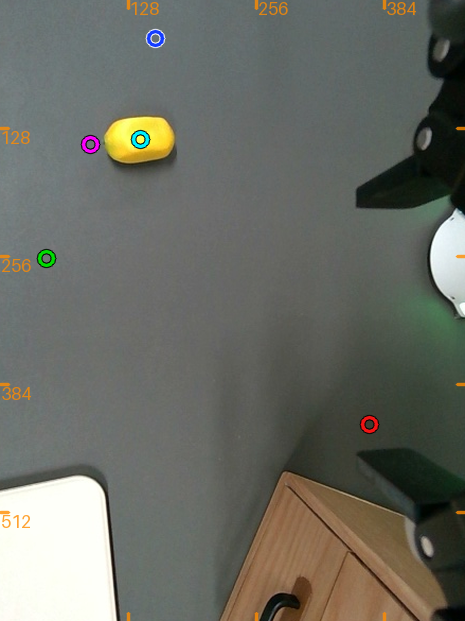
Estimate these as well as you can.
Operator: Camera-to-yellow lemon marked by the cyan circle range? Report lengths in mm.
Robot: Roughly 454 mm.
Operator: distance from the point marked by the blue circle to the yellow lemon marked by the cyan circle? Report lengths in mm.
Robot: It's about 155 mm.
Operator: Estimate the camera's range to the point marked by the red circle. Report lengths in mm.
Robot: Looks like 620 mm.
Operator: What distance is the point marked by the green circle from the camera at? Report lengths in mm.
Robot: That's 465 mm.
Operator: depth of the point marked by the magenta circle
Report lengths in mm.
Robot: It's roughly 478 mm from the lens.
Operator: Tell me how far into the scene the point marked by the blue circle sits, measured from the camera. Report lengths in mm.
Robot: The camera is 501 mm from the point marked by the blue circle.
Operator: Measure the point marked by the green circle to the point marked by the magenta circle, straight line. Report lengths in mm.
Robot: Just about 146 mm.
